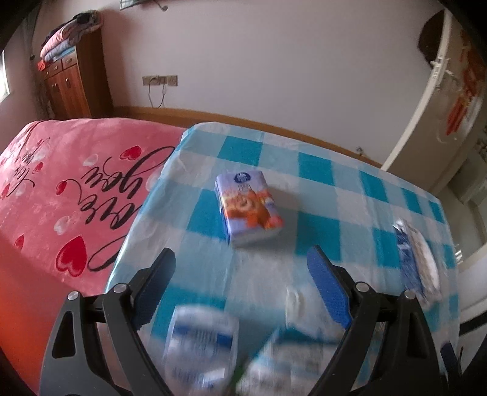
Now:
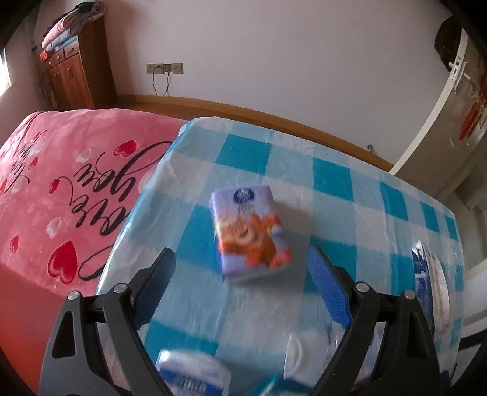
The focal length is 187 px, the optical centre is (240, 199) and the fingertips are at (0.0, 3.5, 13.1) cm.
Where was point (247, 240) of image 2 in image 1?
[246, 208]
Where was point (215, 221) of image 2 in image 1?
[220, 196]
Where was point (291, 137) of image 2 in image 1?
[279, 137]
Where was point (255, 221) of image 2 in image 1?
[252, 195]
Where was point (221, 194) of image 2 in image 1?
[224, 177]
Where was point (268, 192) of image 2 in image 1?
[261, 175]
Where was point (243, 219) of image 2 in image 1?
[243, 193]
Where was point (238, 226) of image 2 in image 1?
[239, 199]
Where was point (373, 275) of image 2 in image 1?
[358, 245]
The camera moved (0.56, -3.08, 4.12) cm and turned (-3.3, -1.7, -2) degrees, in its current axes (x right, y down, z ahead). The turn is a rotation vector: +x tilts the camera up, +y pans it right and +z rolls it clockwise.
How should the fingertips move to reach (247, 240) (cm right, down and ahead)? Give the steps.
Same point in image 1: (246, 208)
Lens distortion: small
Corrected for the turn = (246, 208) rotated by (3.3, 1.7, 2) degrees = (251, 198)
Disparity in y = 198 - 240 = -42 px
Pixels from centre = 198 - 199 = -1 px
Depth = (focal length * move down - pixels from centre * move ahead) / disparity = (187 * (-3.08) - (-1) * 4.12) / (-42) = (-575.96 - (-4.12)) / (-42) = -571.84 / (-42) = 13.6 cm
Right of the camera = (x - centre x) * depth / focal length = (247 - 240) * 13.6 / 187 = 0.5 cm
Down from the camera = (y - centre y) * depth / focal length = (240 - 199) * 13.6 / 187 = 3.0 cm
From the fingertips = (right, down, depth) - fingertips = (0.5, 3.0, 13.6) - (0.0, 3.5, 13.1) = (0.5, -0.5, 0.5) cm
If I closed now, would that point be between the fingertips? maybe
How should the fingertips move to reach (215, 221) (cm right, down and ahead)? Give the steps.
Same point in image 1: (220, 196)
Lens distortion: small
Corrected for the turn = (220, 196) rotated by (3.3, 1.7, 2) degrees = (226, 185)
Disparity in y = 185 - 221 = -36 px
Pixels from centre = 185 - 199 = -14 px
Depth = (focal length * move down - pixels from centre * move ahead) / disparity = (187 * (-3.08) - (-14) * 4.12) / (-36) = (-575.96 - (-57.68)) / (-36) = -518.28 / (-36) = 14.4 cm
Right of the camera = (x - centre x) * depth / focal length = (215 - 240) * 14.4 / 187 = -1.9 cm
Down from the camera = (y - centre y) * depth / focal length = (221 - 199) * 14.4 / 187 = 1.7 cm
From the fingertips = (right, down, depth) - fingertips = (-1.9, 1.7, 14.4) - (0.0, 3.5, 13.1) = (-1.9, -1.8, 1.3) cm
If I closed now, would that point be between the fingertips? no
